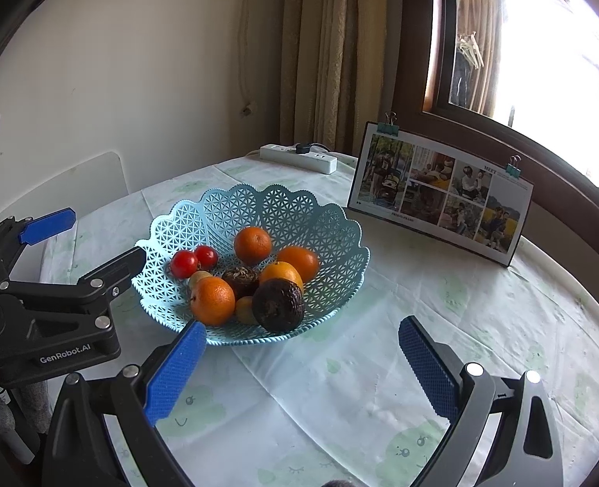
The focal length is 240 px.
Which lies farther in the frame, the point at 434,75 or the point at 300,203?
the point at 434,75

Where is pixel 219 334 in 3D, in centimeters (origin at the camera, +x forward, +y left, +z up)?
(16.2, 5.9, -6.7)

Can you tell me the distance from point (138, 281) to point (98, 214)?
0.313 metres

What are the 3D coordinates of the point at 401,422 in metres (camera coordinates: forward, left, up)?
(0.129, -0.075, -0.132)

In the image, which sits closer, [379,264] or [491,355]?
[491,355]

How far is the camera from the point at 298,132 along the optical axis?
82.9cm

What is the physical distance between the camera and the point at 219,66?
2.008 ft

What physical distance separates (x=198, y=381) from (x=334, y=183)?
0.402 metres

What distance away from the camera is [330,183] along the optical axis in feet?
1.493

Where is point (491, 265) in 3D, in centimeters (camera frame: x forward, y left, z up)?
(28.1, -29.4, -3.1)

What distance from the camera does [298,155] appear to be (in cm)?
50.5

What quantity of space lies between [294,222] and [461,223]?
0.820 feet

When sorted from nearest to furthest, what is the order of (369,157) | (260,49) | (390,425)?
(390,425)
(369,157)
(260,49)

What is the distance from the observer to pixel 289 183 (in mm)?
433

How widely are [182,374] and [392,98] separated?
0.892 meters

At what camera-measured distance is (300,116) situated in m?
0.788

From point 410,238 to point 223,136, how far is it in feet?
2.373

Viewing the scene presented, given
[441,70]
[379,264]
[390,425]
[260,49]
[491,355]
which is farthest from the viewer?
[260,49]

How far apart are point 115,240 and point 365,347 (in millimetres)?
355

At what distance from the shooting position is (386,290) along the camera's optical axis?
240 mm

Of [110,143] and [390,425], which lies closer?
[390,425]

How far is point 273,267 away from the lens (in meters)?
0.196

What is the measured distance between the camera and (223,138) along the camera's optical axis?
0.772m
